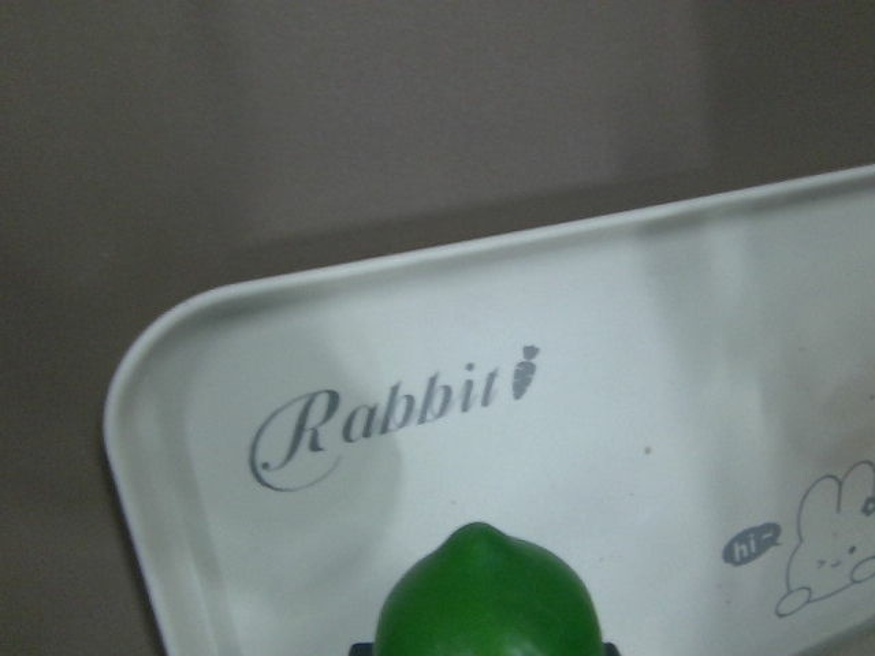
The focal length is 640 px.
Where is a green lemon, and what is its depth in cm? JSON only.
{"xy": [488, 595], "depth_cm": 12.0}
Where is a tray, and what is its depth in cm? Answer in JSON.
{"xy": [615, 354], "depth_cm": 20.5}
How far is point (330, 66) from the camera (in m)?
0.156
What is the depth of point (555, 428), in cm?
20.3
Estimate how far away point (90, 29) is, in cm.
13.8
